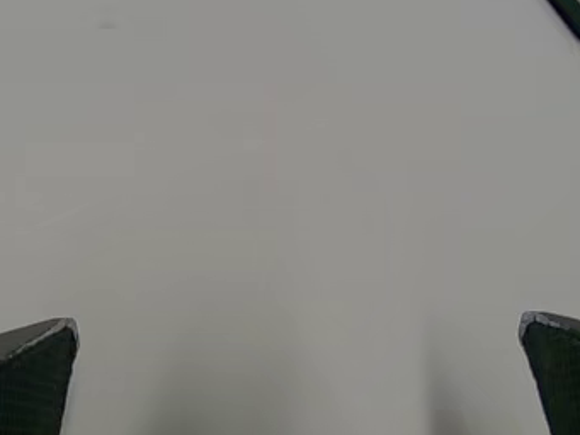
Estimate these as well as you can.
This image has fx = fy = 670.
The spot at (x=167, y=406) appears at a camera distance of one hundred twenty-one millimetres.
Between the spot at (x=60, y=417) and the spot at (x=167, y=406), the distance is thirty-three millimetres.
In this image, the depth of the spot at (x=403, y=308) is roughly one hundred forty-four millimetres.
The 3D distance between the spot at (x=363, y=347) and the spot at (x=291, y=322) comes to sixteen millimetres.
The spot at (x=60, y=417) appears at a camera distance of ninety millimetres.
